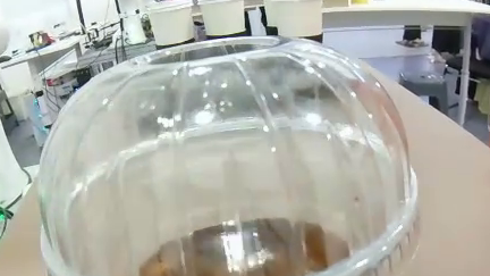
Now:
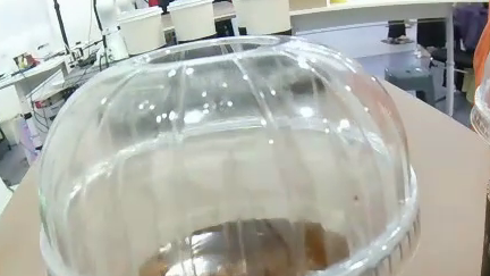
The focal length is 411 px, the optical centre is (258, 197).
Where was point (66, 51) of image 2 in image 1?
[81, 31]
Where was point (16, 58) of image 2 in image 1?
[31, 35]
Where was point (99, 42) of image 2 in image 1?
[115, 24]
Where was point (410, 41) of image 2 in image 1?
[424, 44]
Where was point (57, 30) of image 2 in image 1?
[74, 9]
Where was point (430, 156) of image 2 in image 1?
[457, 176]
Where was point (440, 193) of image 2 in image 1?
[467, 216]
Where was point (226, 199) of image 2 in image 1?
moved
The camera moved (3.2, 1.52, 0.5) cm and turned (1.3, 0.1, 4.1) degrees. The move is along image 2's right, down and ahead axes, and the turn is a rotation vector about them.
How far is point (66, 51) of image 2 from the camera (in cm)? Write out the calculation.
Match in image 1: (81, 31)
Lens distortion: too large to triangulate
Estimated depth: about 236.3 cm
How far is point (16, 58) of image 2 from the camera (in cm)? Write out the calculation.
Match in image 1: (31, 35)
Lens distortion: too large to triangulate
Estimated depth: about 198.5 cm
